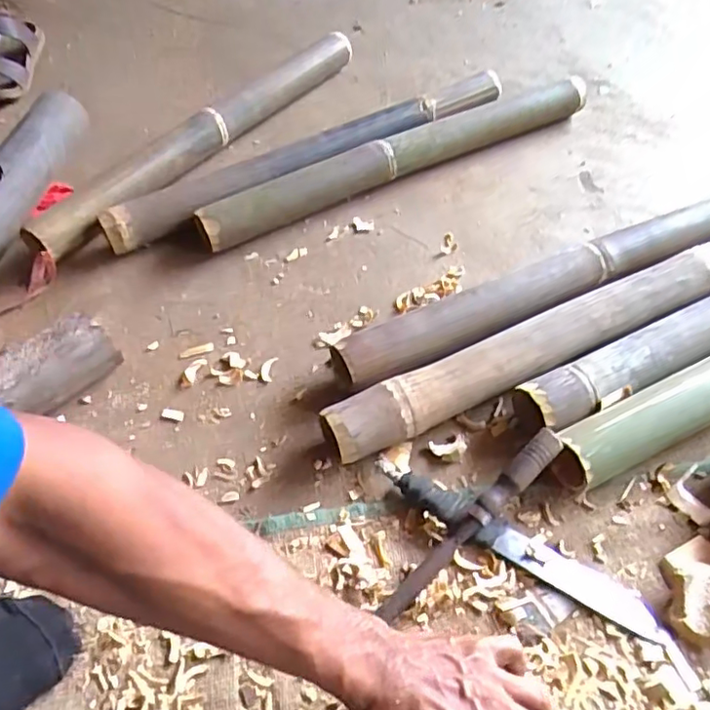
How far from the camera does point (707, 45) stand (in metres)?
0.999

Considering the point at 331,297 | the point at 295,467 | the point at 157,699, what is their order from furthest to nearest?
the point at 331,297 → the point at 295,467 → the point at 157,699

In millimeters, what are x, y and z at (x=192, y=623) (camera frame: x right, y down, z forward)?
(-92, 152, 339)

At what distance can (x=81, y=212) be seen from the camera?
0.768 metres

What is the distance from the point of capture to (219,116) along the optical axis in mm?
858

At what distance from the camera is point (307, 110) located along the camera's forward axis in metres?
0.937

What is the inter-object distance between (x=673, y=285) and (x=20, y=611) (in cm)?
70.9

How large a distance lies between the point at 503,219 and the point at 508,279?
6.24 inches

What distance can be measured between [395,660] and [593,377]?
0.336m

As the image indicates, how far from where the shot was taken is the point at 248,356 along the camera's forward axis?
27.03 inches

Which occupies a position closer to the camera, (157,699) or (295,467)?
(157,699)

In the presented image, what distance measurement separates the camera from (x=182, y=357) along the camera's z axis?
27.26 inches

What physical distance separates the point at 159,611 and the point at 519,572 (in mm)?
324

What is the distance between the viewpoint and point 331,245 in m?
0.790

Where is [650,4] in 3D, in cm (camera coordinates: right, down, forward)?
(52.5, -62.4, 106.8)

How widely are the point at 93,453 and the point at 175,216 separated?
0.546 metres

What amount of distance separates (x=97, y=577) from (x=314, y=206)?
597mm

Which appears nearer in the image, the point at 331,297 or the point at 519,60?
the point at 331,297

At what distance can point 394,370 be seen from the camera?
2.065 feet

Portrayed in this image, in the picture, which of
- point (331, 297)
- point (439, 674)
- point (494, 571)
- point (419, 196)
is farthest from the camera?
point (419, 196)

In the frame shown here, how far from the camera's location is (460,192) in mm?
825

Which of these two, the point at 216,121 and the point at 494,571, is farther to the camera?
the point at 216,121

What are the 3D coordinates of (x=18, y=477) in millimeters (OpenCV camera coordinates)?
(-151, 55, 269)
